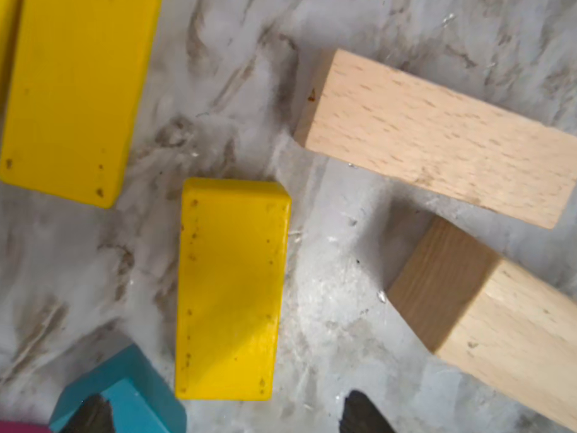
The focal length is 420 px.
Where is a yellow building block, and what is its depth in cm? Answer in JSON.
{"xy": [233, 212], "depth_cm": 11.0}
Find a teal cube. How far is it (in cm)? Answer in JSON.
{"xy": [149, 412], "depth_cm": 12.2}
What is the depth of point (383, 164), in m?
0.110
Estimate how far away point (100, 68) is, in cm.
10.0
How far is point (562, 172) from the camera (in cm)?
11.3
